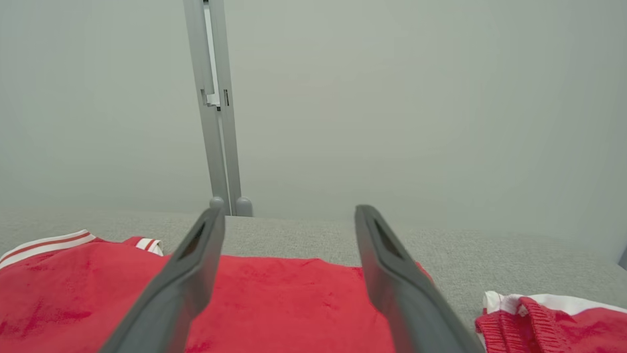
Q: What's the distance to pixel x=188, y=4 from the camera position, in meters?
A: It's 0.648 meters away.
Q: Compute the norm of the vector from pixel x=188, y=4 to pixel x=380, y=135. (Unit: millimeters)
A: About 482 millimeters.
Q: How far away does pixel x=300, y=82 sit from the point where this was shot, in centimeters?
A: It's about 69.7 centimeters away.
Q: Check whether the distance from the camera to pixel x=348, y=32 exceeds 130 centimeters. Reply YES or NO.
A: NO
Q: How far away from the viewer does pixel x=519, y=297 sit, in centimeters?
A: Approximately 25.1 centimeters.
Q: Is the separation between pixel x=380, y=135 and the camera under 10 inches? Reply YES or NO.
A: NO
